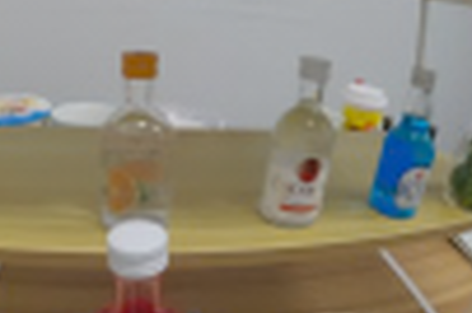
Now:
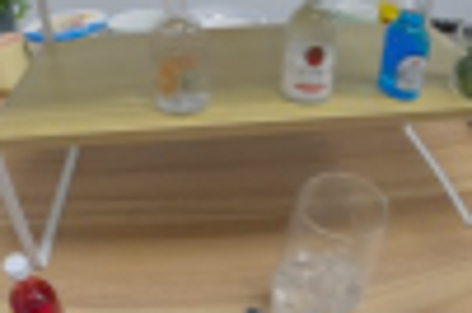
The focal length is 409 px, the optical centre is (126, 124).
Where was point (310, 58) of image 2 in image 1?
[303, 172]
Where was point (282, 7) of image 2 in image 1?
[232, 112]
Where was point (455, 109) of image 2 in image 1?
[454, 225]
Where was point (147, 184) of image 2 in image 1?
[80, 302]
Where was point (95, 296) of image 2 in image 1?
out of view
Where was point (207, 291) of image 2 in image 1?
out of view
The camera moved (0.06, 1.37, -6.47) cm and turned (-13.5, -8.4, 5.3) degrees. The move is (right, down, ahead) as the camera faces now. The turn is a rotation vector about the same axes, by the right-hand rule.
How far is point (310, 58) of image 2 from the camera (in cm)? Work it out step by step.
Same point in image 1: (303, 172)
Lens distortion: too large to triangulate
Depth ~ 25.8 cm
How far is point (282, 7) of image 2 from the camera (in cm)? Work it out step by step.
Same point in image 1: (232, 112)
Lens distortion: too large to triangulate
Depth ~ 199.5 cm
